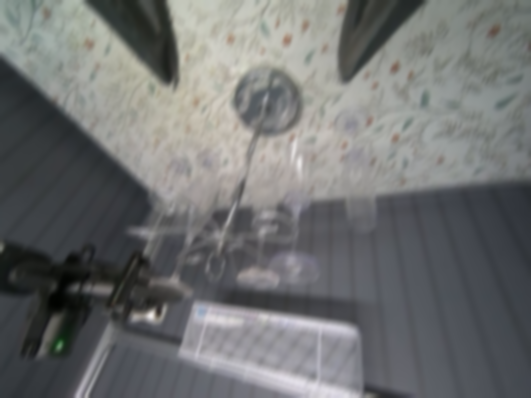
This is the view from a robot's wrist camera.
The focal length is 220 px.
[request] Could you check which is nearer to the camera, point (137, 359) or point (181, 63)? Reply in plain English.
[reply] Going with point (181, 63).
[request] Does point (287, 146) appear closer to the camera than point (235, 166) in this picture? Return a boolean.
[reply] True
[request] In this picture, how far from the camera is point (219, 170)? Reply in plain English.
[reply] I'd say 27.4 inches.
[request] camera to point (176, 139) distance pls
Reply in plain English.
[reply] Roughly 24.6 inches.
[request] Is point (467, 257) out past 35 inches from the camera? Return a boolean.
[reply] False
